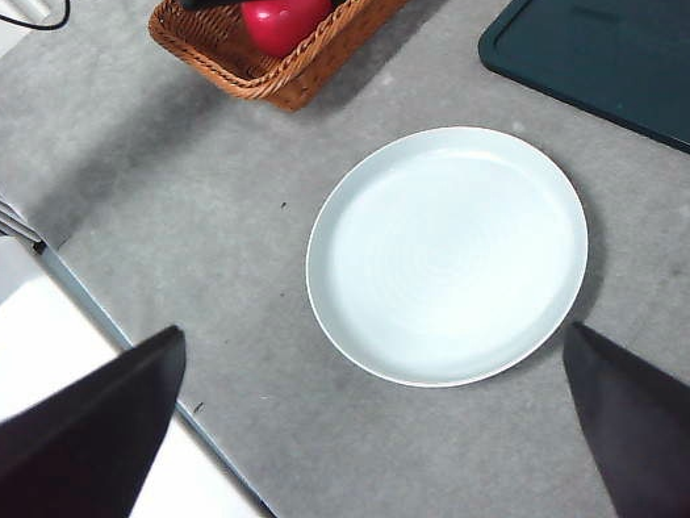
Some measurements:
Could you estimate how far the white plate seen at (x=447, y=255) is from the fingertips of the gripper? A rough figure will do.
About 28 centimeters.
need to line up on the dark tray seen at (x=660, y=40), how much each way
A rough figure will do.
20 centimeters right / 3 centimeters up.
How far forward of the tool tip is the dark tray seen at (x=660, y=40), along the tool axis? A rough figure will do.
About 33 centimeters.
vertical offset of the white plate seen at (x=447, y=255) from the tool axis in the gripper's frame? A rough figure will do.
11 centimeters down.
